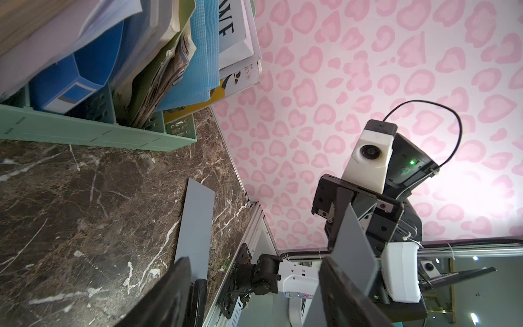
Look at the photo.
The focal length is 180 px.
Pushing the mint-green perforated plastic file rack at pixel <71, 127> to the paper at pixel <90, 17> moves it, in depth from the camera, closer
From the jaws, the paper at pixel <90, 17> is off to the left as seen in the photo.
To line up with the gripper, the mint-green perforated plastic file rack at pixel <71, 127> must be moved to the right in this image.
For the mint-green perforated plastic file rack at pixel <71, 127> versus the paper at pixel <90, 17> in the camera frame, the vertical direction is down.
